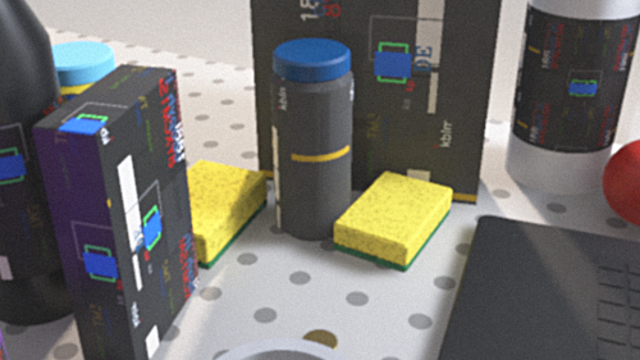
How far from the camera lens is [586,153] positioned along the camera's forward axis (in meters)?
0.59

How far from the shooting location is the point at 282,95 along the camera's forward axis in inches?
19.18

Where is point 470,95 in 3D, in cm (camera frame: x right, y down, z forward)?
(11.7, -6.6, 54.5)

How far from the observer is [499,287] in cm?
48.2

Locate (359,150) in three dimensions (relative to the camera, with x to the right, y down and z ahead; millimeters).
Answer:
(33, -25, 592)

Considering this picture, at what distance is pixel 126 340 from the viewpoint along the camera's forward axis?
41.1 centimetres

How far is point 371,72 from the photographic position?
0.55 meters

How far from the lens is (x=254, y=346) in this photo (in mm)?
380

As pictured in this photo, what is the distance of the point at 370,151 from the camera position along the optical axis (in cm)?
59.0

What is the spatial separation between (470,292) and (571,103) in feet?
0.63

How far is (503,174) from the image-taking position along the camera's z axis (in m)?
0.64

